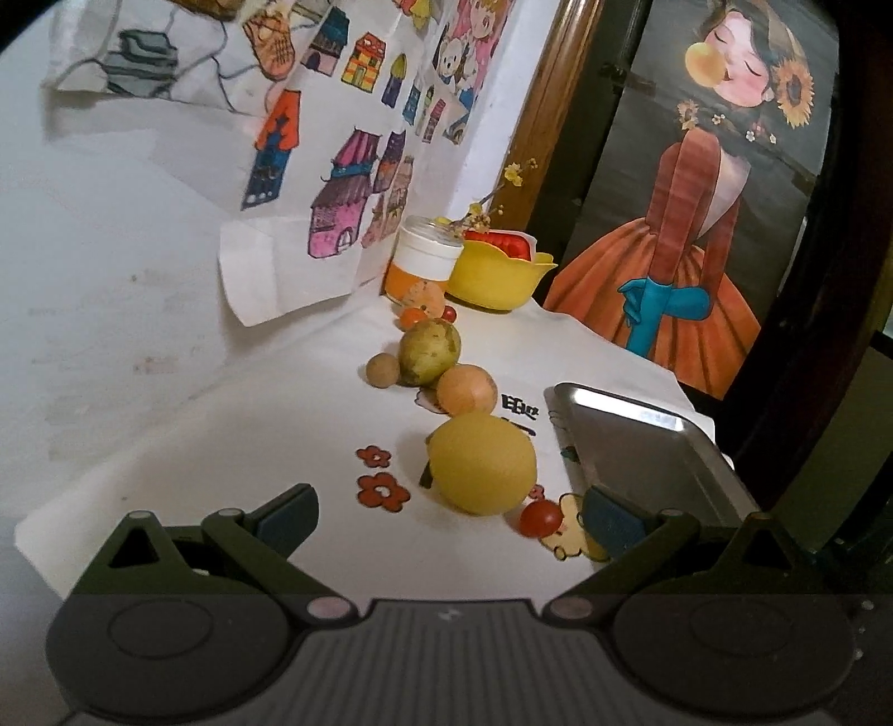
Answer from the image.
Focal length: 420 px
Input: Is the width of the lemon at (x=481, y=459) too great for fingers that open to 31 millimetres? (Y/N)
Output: Y
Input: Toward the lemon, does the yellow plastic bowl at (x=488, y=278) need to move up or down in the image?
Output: down
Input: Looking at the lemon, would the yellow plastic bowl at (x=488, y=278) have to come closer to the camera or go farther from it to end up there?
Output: closer
